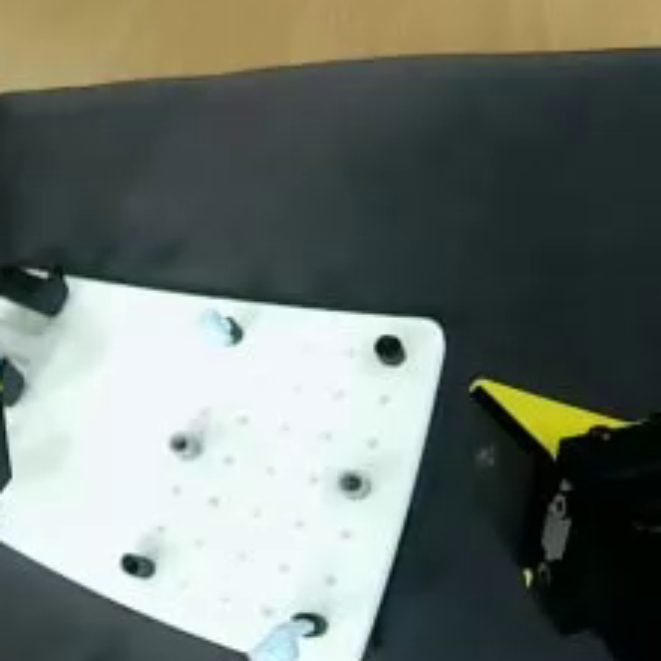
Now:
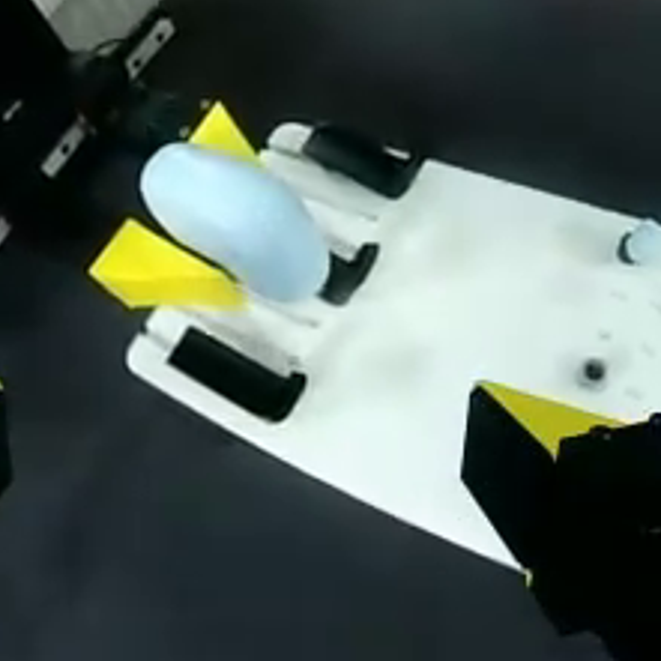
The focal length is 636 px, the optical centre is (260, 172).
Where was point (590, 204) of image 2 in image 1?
[212, 294]
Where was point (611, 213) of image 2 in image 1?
[224, 300]
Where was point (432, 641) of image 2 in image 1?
out of view
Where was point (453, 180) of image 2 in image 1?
[101, 294]
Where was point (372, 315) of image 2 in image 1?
[38, 413]
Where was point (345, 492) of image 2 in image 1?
[26, 553]
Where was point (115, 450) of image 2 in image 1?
out of view
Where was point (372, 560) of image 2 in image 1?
[48, 607]
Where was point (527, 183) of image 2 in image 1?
[163, 285]
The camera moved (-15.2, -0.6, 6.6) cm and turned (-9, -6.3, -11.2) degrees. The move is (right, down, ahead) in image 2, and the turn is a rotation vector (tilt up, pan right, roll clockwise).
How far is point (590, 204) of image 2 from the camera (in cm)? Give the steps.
Same point in image 1: (212, 294)
Lens distortion: too large to triangulate
Depth ~ 27.2 cm
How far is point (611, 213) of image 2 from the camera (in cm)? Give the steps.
Same point in image 1: (224, 300)
Lens distortion: too large to triangulate
Depth ~ 26.0 cm
